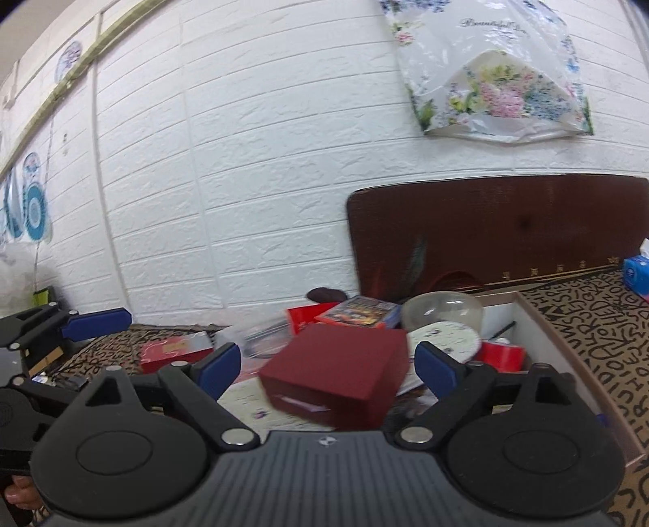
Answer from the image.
Is the brown board at <487, 231> further away from the camera than the dark red box at <337, 377>? -> yes
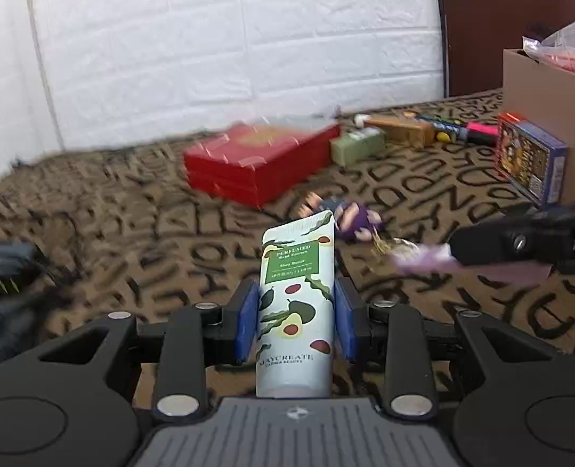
Is the hand cream tube at <297, 309> further away from the camera than the spot at pixel <394, 285>? -> no
